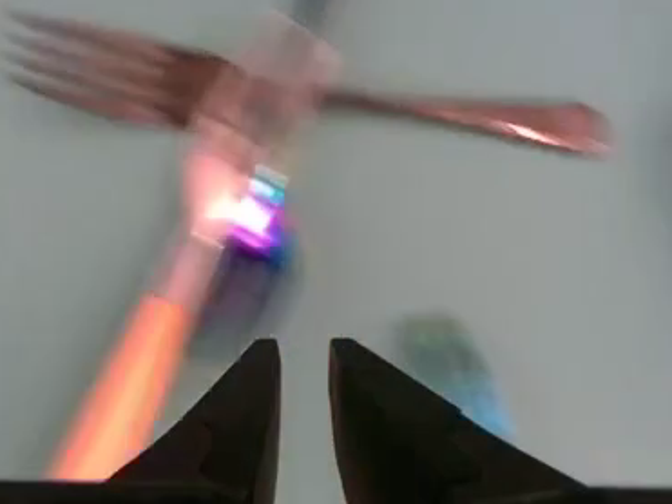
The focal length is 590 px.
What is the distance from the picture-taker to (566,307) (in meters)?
0.24

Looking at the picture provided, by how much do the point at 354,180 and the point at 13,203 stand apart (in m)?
0.11

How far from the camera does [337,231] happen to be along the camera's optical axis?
20.0 centimetres

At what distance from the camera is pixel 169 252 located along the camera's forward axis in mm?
177

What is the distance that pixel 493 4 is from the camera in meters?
0.23

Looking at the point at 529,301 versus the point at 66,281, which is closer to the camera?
the point at 66,281

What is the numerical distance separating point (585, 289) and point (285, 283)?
0.403 feet

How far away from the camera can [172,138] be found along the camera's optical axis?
0.18 metres

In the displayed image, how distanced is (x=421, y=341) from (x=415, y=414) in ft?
0.45

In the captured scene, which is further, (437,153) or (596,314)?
(596,314)

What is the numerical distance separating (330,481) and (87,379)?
86 millimetres

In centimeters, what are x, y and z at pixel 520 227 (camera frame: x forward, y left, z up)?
(23.1, -6.7, 0.9)

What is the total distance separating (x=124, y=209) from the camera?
0.564 feet

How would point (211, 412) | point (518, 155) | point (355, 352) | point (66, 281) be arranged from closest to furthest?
point (211, 412), point (355, 352), point (66, 281), point (518, 155)

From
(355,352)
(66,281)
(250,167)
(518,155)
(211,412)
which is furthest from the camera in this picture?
(518,155)

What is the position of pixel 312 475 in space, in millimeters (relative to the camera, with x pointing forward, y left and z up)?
(192, 8, -73)

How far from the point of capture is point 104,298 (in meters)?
0.17

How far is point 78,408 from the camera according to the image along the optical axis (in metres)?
0.16

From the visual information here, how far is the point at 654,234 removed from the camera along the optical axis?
10.09 inches

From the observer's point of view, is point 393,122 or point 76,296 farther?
point 393,122

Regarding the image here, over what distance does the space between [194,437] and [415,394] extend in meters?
0.03

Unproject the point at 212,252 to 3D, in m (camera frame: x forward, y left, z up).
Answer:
(0.181, 0.039, 0.000)

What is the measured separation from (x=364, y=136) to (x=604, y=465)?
0.511 feet
